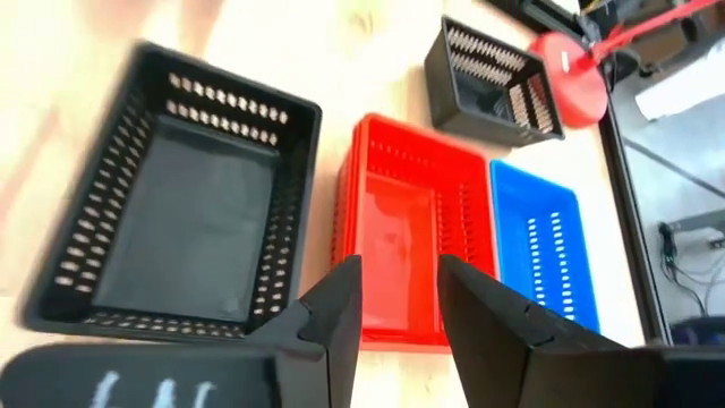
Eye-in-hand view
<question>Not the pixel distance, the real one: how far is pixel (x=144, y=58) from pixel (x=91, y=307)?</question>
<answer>about 5.3 in</answer>
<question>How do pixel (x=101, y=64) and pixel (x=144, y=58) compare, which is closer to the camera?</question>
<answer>pixel (x=144, y=58)</answer>
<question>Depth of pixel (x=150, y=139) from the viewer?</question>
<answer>about 9.1 in</answer>
